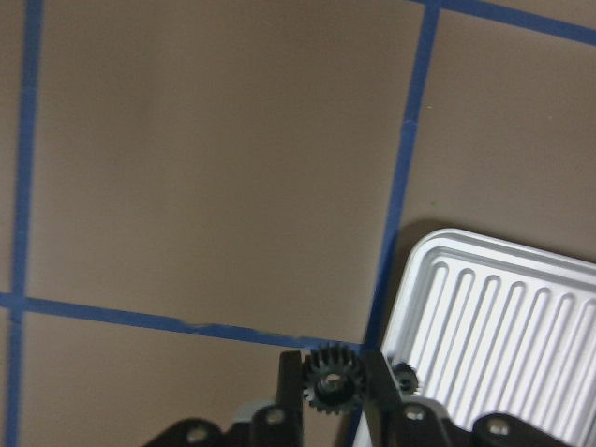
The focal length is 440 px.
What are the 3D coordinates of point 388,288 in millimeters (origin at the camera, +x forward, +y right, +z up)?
(311, 65, -46)

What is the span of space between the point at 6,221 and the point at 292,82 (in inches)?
8.09

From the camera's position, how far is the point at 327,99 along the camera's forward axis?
28.4 centimetres

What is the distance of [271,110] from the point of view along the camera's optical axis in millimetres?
282

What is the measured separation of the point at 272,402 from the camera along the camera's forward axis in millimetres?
118

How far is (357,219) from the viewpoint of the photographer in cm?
30.0

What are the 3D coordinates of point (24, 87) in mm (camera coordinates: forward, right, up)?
(268, -168, 84)

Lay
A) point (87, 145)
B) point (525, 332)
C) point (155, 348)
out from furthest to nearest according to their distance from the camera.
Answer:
point (525, 332) → point (155, 348) → point (87, 145)

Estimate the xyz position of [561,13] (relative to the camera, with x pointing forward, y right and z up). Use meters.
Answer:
(0.286, 0.175, 0.139)

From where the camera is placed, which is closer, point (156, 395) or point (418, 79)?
point (418, 79)

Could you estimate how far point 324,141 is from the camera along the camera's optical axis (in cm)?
28.8

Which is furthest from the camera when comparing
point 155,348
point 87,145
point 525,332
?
point 525,332

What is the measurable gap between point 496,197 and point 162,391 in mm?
273

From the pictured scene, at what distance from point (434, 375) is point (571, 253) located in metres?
0.135

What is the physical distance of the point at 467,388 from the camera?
33.0cm

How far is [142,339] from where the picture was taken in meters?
0.303

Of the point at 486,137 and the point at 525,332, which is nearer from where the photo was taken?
the point at 486,137

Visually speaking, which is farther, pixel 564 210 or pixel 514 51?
pixel 564 210

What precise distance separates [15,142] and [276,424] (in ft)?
0.844

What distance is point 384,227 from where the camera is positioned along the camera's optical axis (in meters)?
0.303

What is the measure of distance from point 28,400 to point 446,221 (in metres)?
0.319

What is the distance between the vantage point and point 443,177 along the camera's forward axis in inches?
11.78

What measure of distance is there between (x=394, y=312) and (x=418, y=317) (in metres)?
0.019
